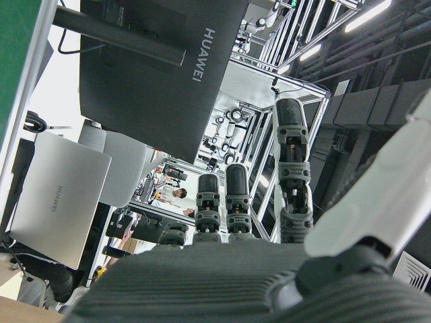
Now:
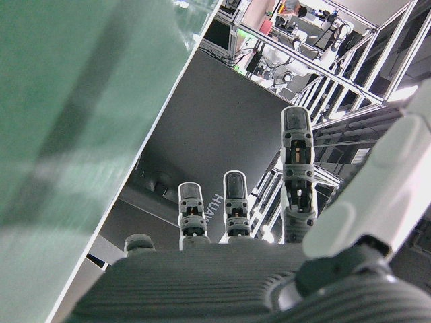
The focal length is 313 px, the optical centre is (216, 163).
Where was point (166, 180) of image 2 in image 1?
[155, 26]
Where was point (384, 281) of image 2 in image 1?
on the gripper
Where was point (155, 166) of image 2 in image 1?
[141, 13]
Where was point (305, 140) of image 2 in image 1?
moved
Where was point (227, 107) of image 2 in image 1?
out of view
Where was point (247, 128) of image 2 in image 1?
out of view
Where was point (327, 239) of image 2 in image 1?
on the gripper
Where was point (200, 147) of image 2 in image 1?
out of view
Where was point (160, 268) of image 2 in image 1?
on the gripper
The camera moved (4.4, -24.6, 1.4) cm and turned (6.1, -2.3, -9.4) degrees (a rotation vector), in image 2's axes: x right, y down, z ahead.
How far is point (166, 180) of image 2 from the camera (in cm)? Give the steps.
In image 1: (155, 26)
Lens distortion: small
With the camera's turn undone = (155, 26) rotated by (-6.1, 2.3, 9.4) degrees = (190, 58)
Shift in y = 58 - 180 = -122 px
Pixels from centre = 58 - 163 = -105 px
Depth = (focal length * move down - pixels from centre * move ahead) / shift = (313 * (-24.6) - (-105) * 1.4) / (-122) = (-7699.8 - (-147)) / (-122) = -7552.8 / (-122) = 61.9 cm
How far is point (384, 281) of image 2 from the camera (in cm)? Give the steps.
In image 1: it moves with the camera, so can't triangulate
Depth ≈ 6.2 cm
